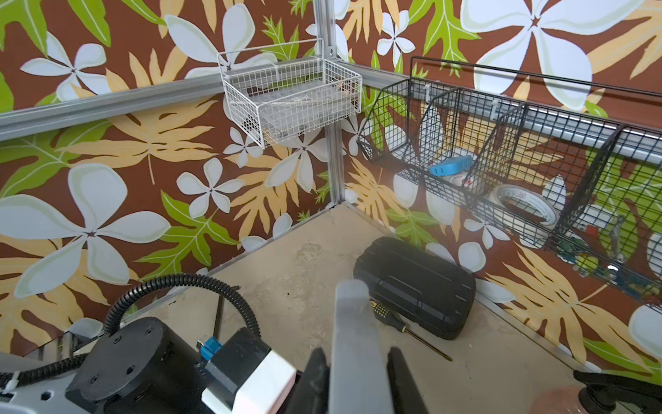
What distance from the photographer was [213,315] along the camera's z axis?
637 mm

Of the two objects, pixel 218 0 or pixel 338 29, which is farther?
pixel 338 29

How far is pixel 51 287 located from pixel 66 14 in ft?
1.515

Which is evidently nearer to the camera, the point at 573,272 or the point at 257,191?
the point at 573,272

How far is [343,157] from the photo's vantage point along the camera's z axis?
87.9cm

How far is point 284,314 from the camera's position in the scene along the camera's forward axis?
0.616 metres

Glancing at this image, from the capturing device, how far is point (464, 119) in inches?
19.39

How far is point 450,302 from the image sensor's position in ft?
1.706

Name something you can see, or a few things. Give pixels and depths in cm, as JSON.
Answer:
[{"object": "grey nozzle", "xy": [355, 387], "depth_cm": 7.0}]

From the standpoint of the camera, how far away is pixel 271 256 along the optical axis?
761 mm

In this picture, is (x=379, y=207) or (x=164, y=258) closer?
(x=164, y=258)

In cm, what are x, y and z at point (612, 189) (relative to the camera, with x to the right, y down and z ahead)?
(39.5, -2.2, 35.4)

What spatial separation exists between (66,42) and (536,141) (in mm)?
744

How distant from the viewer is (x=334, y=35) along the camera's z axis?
2.266 ft

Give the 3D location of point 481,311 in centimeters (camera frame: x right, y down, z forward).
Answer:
(32.7, 21.1, 57.2)

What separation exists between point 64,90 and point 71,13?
109 mm

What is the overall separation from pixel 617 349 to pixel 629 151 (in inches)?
13.46

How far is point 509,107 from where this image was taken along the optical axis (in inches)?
15.55
